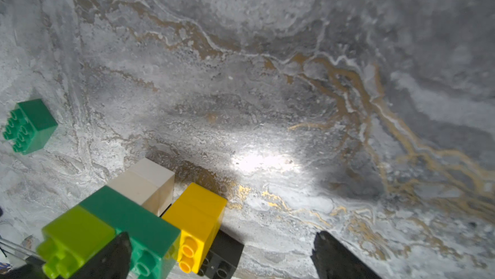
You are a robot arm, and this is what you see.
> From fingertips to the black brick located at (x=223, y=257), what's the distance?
2.2 inches
